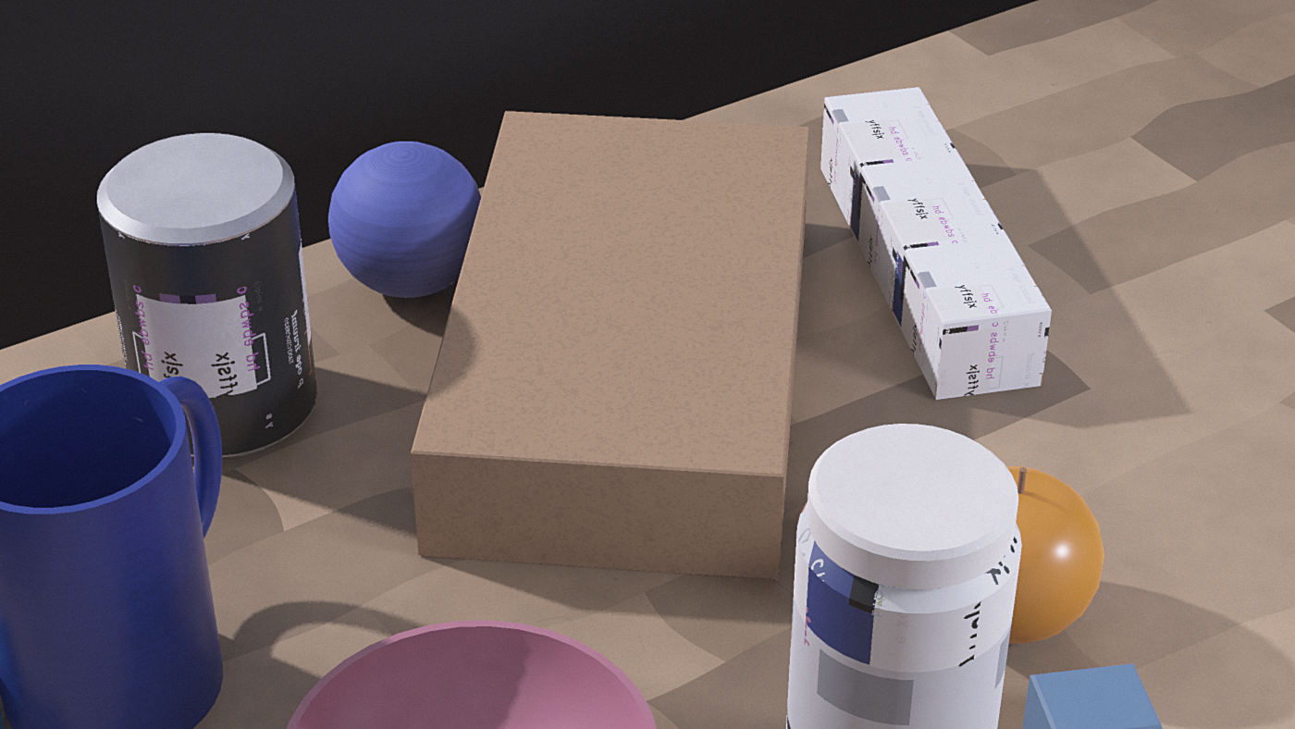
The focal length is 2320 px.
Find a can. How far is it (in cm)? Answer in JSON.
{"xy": [214, 280], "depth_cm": 86.1}
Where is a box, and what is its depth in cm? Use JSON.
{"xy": [621, 350], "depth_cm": 89.0}
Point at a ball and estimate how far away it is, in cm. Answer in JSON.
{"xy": [403, 218], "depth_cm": 95.9}
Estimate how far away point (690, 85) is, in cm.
153.6
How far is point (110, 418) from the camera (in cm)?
79.1
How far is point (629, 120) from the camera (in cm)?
102.3
